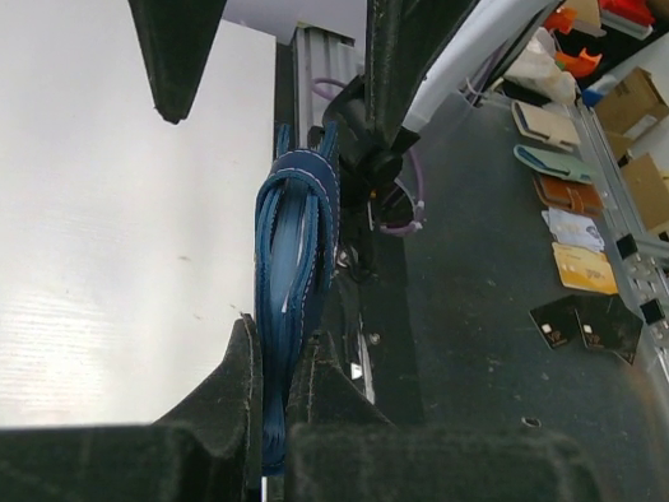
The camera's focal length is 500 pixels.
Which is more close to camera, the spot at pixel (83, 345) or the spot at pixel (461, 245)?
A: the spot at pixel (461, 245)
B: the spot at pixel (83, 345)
B
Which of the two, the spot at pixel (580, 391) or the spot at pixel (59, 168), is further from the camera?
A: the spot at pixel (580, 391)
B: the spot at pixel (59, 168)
A
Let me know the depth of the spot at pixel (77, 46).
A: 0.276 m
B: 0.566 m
B
